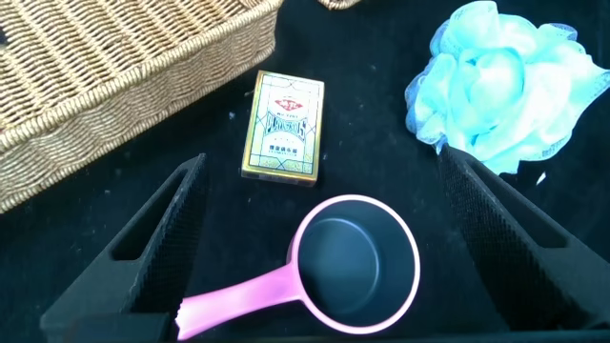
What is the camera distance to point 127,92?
209 mm

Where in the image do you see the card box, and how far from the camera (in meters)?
[284,126], 0.258 meters

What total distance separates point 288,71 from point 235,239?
0.166 metres

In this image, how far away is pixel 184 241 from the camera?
93mm

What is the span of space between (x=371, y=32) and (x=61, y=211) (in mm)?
331

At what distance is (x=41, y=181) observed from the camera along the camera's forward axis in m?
0.219

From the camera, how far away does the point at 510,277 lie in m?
0.079

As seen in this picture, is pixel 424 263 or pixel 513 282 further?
pixel 424 263

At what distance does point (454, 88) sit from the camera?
0.791 feet

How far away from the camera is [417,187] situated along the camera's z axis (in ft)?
0.931

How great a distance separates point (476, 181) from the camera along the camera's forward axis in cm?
9.3

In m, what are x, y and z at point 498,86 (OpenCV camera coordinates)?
(0.146, -0.062, 0.223)

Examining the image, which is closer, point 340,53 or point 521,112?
point 521,112

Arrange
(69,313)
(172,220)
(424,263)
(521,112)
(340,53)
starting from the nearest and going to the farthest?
1. (69,313)
2. (172,220)
3. (521,112)
4. (424,263)
5. (340,53)

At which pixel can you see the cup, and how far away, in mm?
(355, 262), 249 mm

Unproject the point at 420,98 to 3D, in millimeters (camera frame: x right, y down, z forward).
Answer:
(104, -62, 264)

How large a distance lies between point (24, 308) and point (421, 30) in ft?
1.428

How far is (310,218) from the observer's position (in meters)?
0.199

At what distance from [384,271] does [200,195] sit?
0.607ft
